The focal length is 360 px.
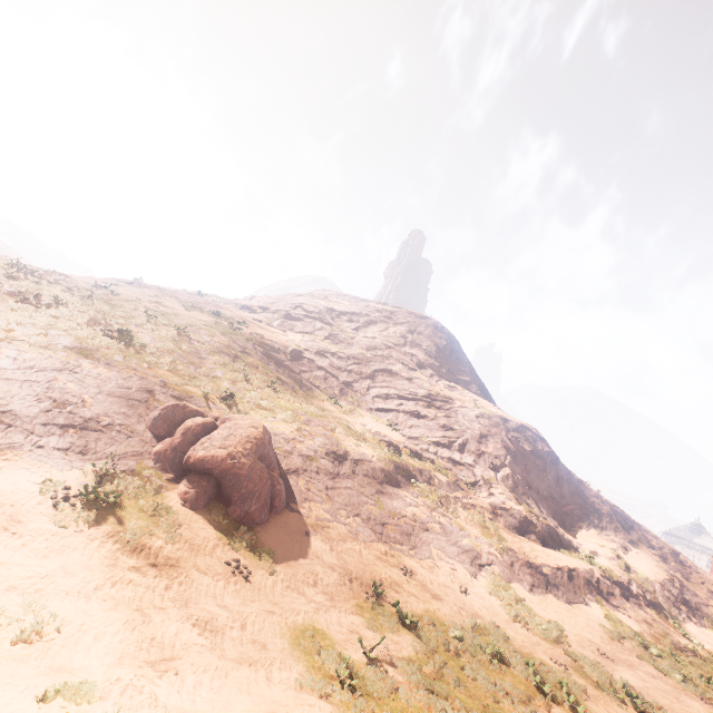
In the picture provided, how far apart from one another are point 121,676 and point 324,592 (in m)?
5.78

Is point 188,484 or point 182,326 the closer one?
point 188,484

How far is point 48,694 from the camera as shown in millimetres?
4828

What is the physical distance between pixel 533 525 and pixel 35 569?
78.0 ft

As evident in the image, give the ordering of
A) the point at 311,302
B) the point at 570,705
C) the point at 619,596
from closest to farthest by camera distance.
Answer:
the point at 570,705 → the point at 619,596 → the point at 311,302

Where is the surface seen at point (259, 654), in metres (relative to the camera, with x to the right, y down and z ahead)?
(-1.99, 6.08, 7.27)

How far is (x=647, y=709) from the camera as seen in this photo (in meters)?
10.9

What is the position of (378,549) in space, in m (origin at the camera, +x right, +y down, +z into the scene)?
(0.86, 7.64, 14.09)

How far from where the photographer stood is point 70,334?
14797 mm

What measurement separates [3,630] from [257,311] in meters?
34.6

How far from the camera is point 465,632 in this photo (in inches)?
442

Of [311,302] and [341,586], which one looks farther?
[311,302]

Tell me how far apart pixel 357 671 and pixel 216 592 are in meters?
3.72

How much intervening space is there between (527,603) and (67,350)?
21891 millimetres

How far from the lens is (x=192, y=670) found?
6.29 metres

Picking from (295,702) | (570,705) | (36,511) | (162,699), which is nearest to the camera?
(162,699)

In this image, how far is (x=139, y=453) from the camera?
11.9 metres

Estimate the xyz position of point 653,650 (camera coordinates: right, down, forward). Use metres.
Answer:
(13.24, 13.09, 15.90)

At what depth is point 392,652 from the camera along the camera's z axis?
9.03 metres

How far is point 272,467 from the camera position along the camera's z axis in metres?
14.1

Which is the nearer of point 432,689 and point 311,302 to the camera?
point 432,689

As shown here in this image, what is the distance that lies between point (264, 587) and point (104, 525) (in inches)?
175

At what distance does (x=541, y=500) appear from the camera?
97.6 ft
